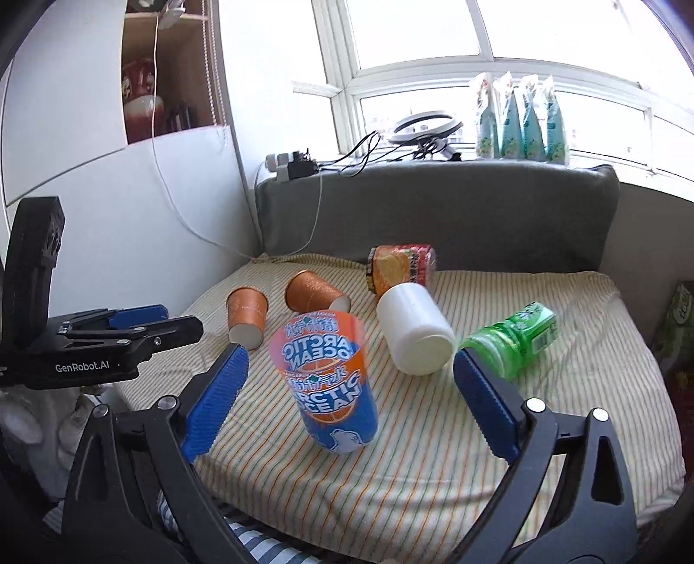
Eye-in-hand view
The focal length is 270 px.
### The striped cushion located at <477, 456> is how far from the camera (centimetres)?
16.7 cm

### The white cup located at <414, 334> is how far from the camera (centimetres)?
24.5 cm

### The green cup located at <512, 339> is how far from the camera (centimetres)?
21.0 cm

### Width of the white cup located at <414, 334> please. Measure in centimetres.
6.6 cm

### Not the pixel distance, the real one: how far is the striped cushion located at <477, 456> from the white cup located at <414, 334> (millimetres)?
132 mm

